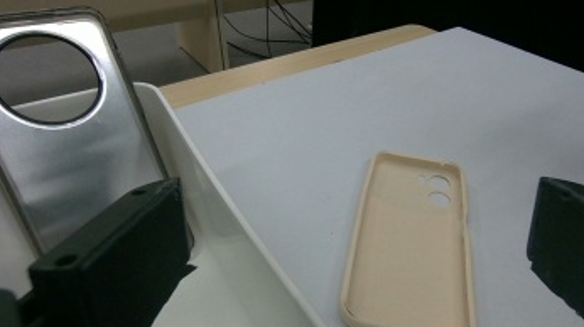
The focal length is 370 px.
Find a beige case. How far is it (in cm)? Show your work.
Pixel: (410, 255)
Opposite edges: (352, 241), (470, 262)
Size in the image = sqrt((470 - 352)**2 + (262 - 241)**2) = 120 px
Real size ~ 8.3 cm
Distance = focal length * real size / size in the image = 370 * 8.3 / 120 = 25.6 cm
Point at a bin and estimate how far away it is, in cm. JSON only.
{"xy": [225, 198], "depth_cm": 16.1}
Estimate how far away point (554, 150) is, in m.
0.372
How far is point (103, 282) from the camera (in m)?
0.062
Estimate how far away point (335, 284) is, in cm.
24.0
